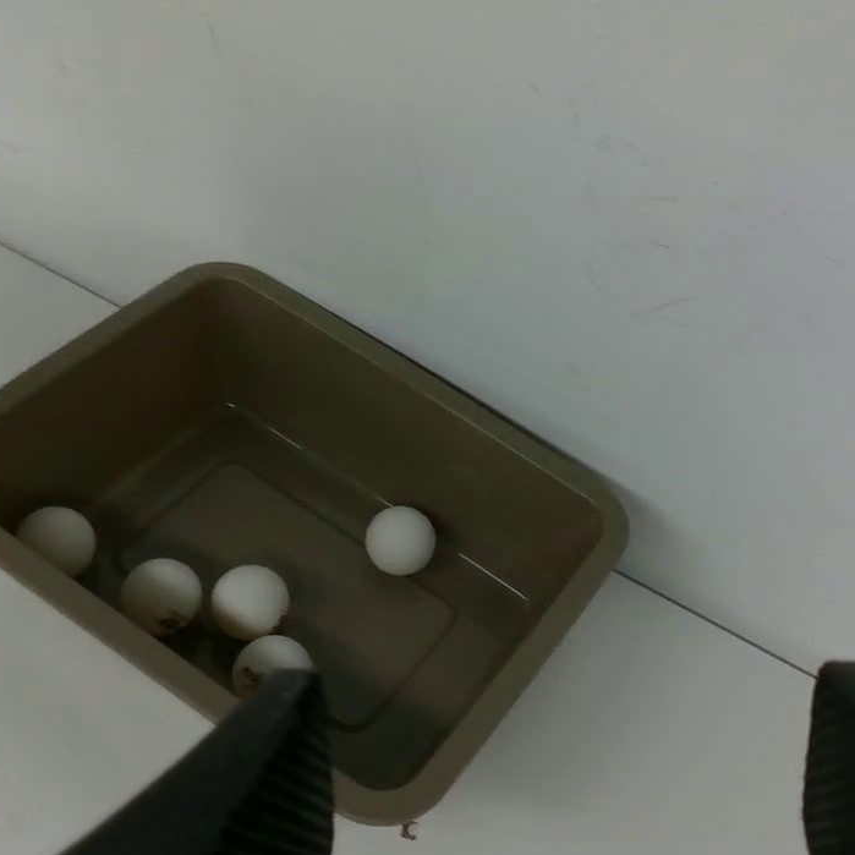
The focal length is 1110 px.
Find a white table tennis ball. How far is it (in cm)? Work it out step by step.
Pixel: (400, 536)
Endpoints: (366, 541), (434, 541)
Size in pixels = 434 - 366 = 68 px
Physical size ~ 4.0 cm
Depth = focal length * physical size / size in pixels = 1110 * 4.0 / 68 = 65.3 cm
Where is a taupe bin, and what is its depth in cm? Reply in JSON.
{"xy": [222, 423], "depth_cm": 71.0}
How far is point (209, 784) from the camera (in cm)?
9.0
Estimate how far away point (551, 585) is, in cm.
64.8
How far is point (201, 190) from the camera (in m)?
0.653
